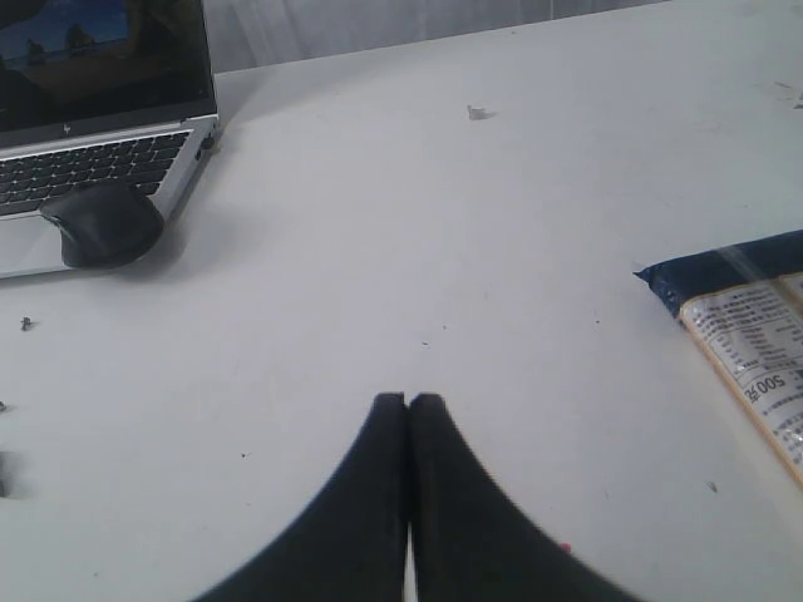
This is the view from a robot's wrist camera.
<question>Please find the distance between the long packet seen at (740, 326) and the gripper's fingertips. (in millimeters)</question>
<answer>about 218mm</answer>
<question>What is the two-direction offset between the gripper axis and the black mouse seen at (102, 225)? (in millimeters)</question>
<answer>left 193mm, down 40mm</answer>
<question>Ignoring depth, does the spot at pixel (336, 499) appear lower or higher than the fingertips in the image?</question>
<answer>lower</answer>
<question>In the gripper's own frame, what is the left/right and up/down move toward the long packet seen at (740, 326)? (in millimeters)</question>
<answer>right 150mm, down 48mm</answer>
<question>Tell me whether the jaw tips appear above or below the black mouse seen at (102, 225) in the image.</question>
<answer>below</answer>
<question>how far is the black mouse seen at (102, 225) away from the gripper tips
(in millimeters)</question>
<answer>about 348mm</answer>
